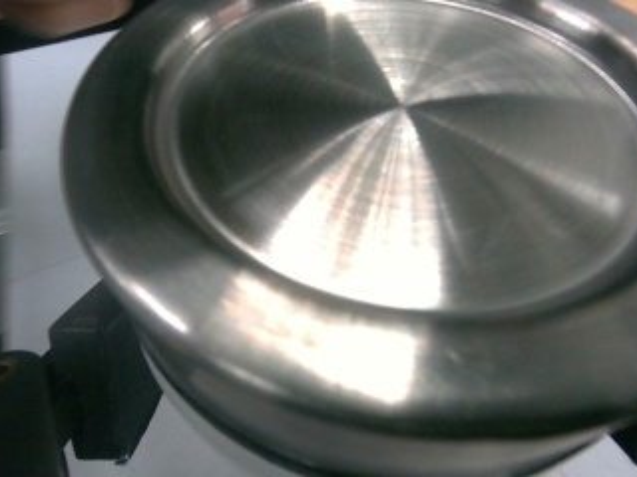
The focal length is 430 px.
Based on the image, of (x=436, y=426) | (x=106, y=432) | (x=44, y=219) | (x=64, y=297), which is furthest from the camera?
(x=44, y=219)

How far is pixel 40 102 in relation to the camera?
332 mm

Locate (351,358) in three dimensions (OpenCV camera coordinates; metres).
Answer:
(0.004, 0.016, 0.057)

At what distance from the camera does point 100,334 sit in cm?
7.2

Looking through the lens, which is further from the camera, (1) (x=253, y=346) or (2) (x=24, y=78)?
(2) (x=24, y=78)

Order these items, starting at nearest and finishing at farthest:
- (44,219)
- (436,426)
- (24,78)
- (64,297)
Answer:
1. (436,426)
2. (64,297)
3. (44,219)
4. (24,78)

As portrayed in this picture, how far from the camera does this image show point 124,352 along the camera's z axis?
0.256 ft

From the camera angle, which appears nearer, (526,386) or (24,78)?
(526,386)

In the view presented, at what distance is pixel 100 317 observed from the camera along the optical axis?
0.247ft

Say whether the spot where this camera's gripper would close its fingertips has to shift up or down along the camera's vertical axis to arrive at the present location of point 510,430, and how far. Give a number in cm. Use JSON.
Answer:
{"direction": "down", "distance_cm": 1.8}

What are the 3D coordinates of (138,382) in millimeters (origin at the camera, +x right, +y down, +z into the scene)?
(-35, 28, 83)

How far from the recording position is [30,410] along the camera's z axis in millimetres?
61

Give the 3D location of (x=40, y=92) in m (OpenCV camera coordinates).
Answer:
(-0.220, -0.116, 0.341)

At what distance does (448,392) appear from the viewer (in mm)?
55

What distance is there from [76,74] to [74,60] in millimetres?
24

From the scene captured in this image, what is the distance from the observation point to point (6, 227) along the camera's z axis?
0.841 ft

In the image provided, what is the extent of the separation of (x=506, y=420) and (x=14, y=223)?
0.957 ft

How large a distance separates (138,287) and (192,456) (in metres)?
0.142

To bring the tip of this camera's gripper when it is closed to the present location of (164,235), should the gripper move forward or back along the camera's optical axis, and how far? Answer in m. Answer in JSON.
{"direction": "back", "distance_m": 0.046}

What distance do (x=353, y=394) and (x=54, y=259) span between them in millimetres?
239

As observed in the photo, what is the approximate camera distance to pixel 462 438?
0.053 metres

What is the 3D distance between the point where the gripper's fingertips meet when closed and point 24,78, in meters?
0.374

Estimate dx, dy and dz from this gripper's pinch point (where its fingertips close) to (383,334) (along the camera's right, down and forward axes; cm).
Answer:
(0.0, 0.7, -5.3)

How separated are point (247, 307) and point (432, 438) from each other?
2.9 cm

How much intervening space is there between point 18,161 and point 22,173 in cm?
1.4

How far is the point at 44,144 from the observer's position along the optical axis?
0.301m
